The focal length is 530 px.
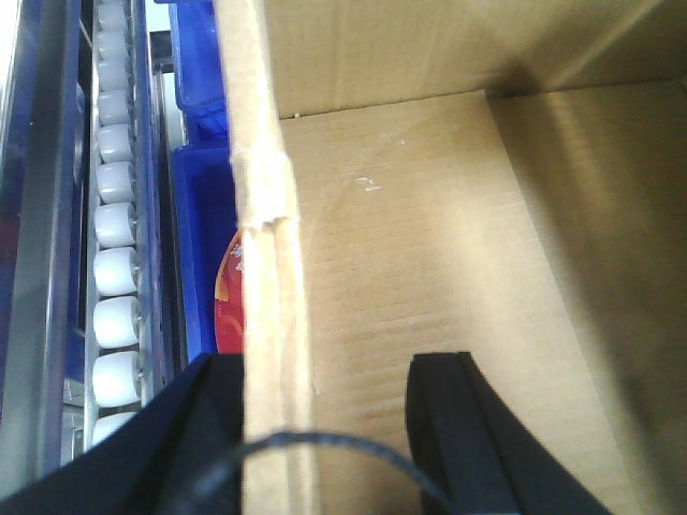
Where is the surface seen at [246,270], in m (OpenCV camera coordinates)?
(-0.016, 0.007, 0.100)

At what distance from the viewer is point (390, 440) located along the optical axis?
268 millimetres

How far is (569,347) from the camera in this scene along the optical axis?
0.963 feet

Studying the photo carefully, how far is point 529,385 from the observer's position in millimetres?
284

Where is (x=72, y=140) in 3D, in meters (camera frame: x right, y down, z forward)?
(-0.194, -0.071, 0.402)

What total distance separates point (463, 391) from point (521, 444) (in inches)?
0.60

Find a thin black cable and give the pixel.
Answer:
(318, 438)

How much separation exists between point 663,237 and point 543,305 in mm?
91

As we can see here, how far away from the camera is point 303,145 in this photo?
1.101ft

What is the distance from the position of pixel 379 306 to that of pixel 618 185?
0.570ft

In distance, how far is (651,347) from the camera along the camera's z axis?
0.297 m

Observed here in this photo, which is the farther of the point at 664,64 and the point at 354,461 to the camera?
the point at 664,64

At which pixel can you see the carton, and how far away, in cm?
(429, 248), 31.3 cm

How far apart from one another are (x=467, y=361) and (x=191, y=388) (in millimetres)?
52

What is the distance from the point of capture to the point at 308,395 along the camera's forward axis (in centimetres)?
9.1

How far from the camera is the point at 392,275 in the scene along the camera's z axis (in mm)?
306

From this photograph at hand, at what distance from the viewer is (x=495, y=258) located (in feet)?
1.022

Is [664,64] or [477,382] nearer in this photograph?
[477,382]
